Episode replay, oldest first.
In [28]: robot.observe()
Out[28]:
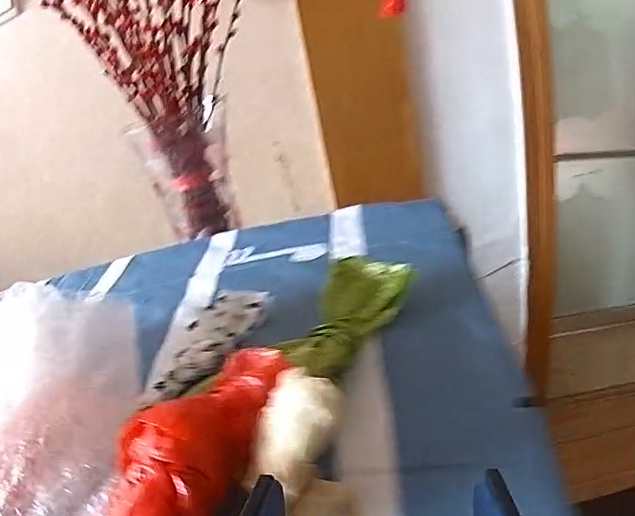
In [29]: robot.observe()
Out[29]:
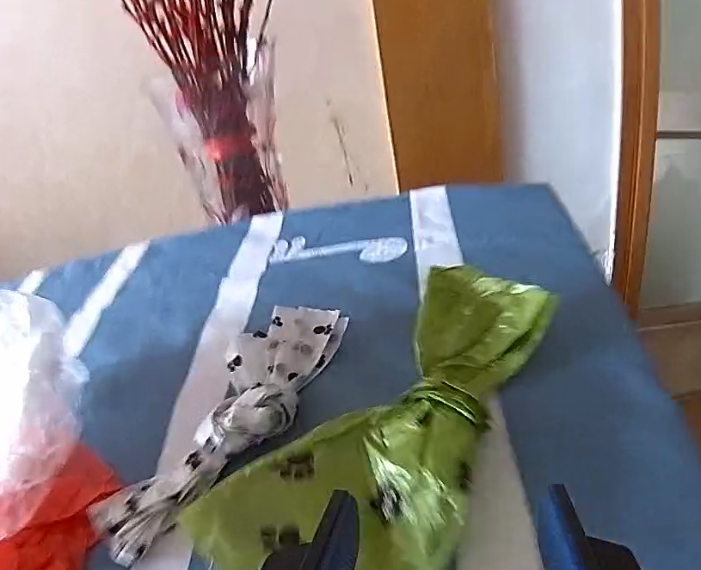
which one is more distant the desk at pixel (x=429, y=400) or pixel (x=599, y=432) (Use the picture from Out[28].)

pixel (x=599, y=432)

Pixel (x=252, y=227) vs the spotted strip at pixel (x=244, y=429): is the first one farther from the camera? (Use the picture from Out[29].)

yes

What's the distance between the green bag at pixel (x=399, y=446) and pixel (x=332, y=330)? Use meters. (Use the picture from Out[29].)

around 0.097 m

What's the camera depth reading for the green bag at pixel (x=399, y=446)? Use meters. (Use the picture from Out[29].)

around 0.186 m

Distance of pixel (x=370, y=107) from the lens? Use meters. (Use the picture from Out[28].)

around 0.838 m

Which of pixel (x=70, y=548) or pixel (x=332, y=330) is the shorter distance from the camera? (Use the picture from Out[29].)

pixel (x=70, y=548)

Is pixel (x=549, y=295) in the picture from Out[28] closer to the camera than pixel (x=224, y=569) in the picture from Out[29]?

no

